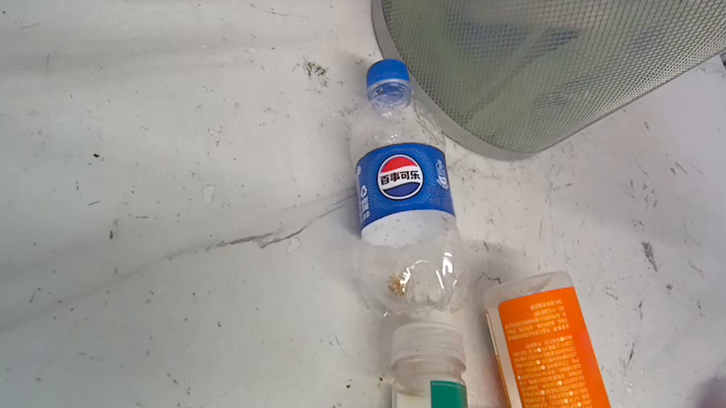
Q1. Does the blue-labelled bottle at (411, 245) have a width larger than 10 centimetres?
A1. no

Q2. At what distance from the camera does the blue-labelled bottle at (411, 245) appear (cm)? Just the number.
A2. 27.9

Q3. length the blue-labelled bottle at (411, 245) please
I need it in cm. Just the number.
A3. 15.9

